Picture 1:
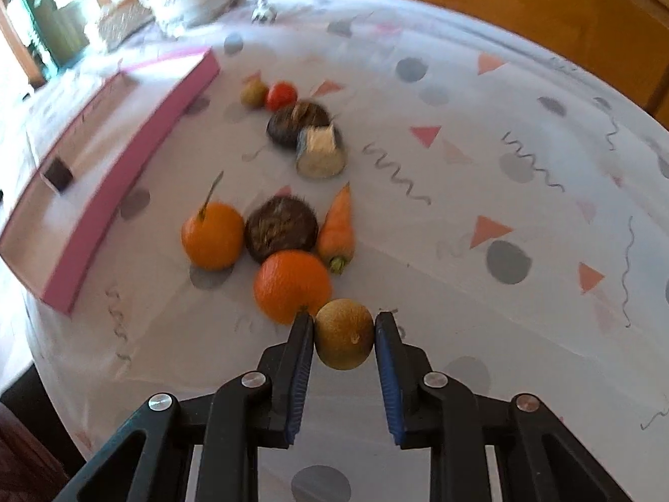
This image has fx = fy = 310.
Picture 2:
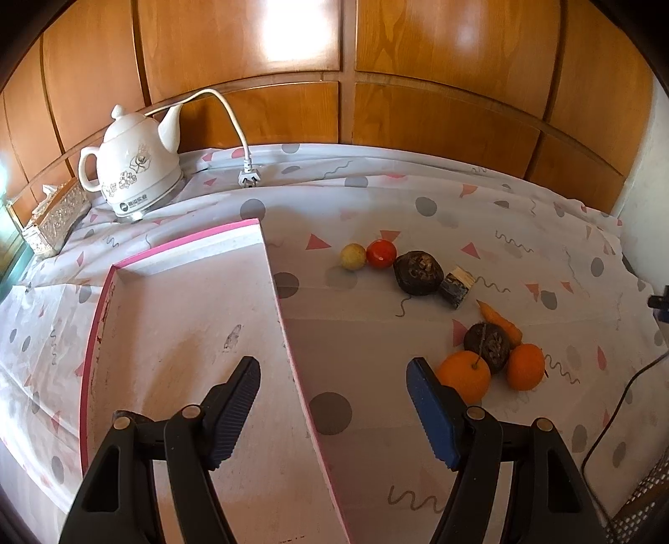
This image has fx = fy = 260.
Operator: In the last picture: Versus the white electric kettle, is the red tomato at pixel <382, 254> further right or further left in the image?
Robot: Right.
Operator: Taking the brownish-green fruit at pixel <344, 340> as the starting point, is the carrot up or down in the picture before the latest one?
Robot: Up.
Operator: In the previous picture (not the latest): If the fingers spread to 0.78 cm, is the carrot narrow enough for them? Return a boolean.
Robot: False
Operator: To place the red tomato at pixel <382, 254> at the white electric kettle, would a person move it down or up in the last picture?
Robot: Up.
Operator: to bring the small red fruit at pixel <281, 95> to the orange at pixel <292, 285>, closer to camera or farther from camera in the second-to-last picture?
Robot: Closer.
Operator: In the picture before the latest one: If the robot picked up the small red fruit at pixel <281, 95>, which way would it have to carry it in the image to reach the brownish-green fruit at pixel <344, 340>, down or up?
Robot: Down.
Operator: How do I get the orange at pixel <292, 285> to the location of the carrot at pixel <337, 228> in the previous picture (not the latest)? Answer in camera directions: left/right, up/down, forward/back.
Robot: Right: 2.1 cm, up: 2.8 cm, forward: 3.2 cm.
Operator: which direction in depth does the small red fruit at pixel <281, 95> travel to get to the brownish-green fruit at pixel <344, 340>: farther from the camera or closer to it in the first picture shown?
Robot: Closer.
